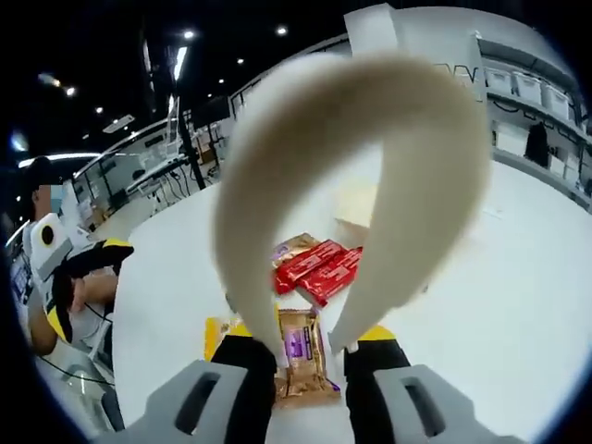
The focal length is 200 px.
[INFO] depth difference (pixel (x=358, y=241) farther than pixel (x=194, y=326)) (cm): 7.3
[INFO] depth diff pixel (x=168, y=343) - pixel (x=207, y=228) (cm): -19.4
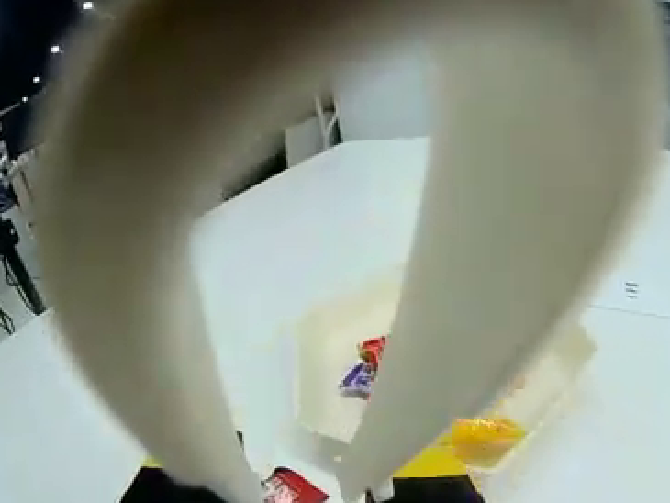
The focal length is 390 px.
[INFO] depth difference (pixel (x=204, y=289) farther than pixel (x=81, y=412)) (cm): 17.9
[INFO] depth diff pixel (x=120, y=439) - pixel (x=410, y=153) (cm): -60.5
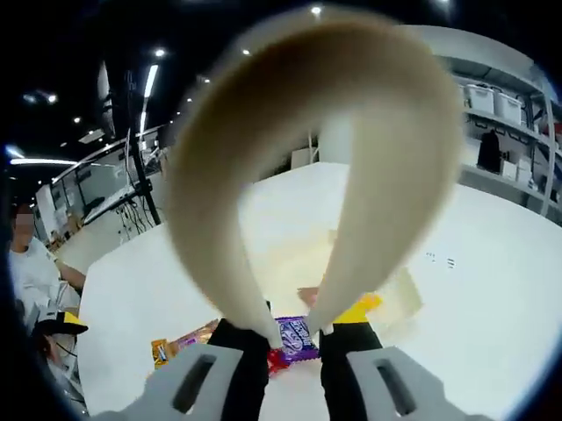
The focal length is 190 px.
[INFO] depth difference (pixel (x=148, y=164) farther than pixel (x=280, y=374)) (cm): 294.4
